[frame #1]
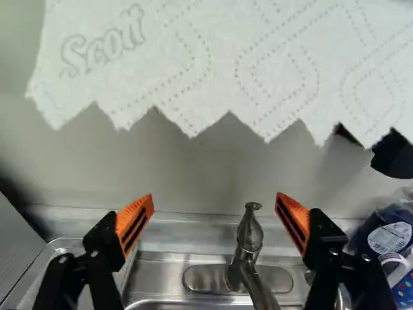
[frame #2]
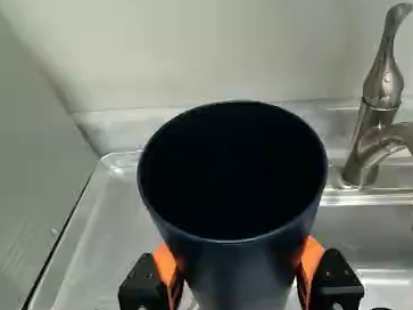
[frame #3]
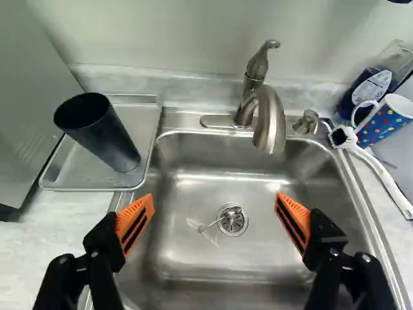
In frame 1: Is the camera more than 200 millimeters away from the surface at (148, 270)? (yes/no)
yes
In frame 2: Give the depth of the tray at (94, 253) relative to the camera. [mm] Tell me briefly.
The tray at (94, 253) sits 435 millimeters from the camera.
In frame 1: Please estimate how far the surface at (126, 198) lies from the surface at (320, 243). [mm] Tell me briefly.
The surface at (126, 198) and the surface at (320, 243) are 393 millimeters apart.
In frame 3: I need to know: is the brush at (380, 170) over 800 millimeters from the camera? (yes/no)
no
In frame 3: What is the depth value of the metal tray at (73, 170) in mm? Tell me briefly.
The metal tray at (73, 170) appears at a camera distance of 373 millimeters.
